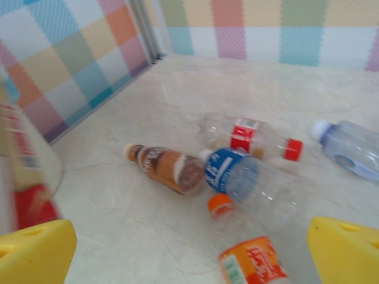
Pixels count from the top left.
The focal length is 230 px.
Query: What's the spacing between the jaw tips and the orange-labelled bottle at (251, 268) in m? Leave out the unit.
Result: 0.156
